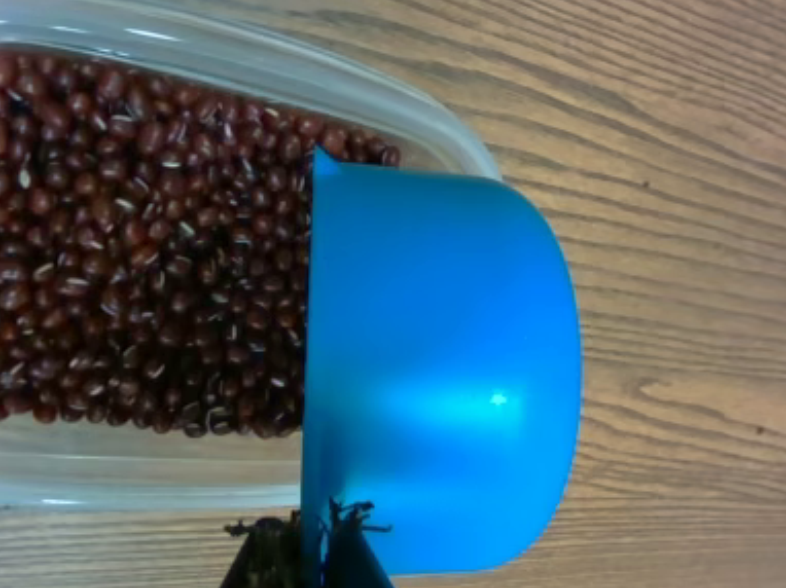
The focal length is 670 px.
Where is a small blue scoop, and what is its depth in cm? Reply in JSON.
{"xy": [441, 418], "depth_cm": 10.1}
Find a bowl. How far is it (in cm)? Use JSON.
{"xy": [15, 461], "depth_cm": 16.1}
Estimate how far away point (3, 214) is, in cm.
15.6
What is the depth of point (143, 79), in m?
0.161
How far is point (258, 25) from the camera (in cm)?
20.6
